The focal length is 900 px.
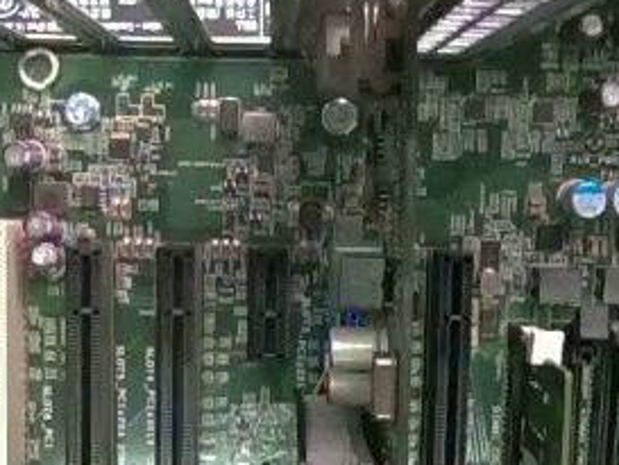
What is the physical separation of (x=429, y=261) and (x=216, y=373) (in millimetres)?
55

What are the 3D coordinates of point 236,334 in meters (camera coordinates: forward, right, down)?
(0.207, -0.017, 0.024)

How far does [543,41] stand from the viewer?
204mm

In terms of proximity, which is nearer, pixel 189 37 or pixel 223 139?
pixel 189 37

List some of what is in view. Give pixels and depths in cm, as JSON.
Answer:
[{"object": "gpu", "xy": [338, 461], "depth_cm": 13.6}]

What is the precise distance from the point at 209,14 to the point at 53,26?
3.4cm

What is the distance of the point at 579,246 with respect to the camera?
208mm

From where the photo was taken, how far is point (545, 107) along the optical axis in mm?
205

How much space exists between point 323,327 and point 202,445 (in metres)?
0.039

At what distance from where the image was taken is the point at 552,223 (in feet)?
0.681

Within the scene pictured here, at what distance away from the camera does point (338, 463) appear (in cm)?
13.6

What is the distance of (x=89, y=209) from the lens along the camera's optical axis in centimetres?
20.3

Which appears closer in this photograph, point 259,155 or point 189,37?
point 189,37

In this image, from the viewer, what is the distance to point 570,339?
20.2 centimetres

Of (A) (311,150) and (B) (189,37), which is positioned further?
(A) (311,150)

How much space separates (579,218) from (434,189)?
1.35 inches

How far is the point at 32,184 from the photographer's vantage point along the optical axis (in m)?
0.203

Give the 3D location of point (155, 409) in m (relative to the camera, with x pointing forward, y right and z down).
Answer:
(0.207, -0.036, 0.041)
